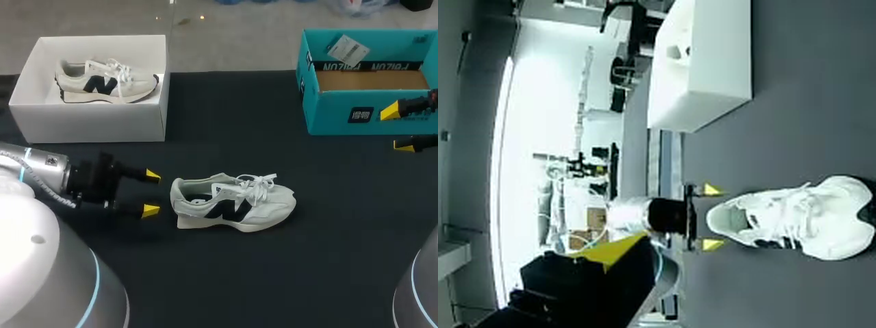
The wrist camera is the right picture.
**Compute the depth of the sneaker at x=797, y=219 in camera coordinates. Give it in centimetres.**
37

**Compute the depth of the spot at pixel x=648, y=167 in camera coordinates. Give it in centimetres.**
169

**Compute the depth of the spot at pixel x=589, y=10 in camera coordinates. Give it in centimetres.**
495

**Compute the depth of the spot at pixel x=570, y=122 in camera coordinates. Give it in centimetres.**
495

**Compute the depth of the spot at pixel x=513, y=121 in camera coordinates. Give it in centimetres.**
484

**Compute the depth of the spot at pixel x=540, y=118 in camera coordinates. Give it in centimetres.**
490

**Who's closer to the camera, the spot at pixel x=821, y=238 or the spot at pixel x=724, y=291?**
spot at pixel x=821, y=238

